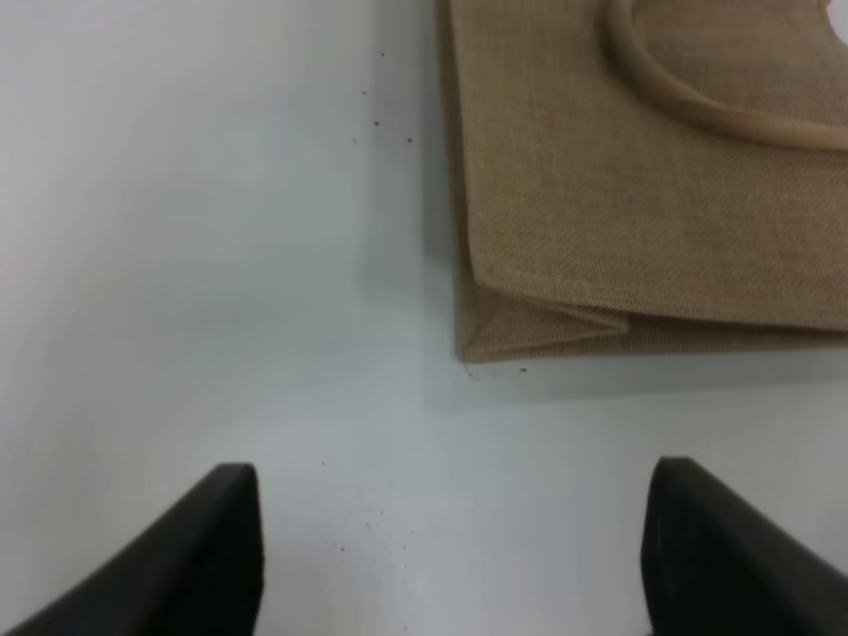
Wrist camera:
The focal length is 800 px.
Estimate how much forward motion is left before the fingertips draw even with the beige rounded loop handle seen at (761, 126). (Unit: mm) 276 mm from the fingertips.
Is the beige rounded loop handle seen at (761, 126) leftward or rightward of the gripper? Right, as far as I can tell.
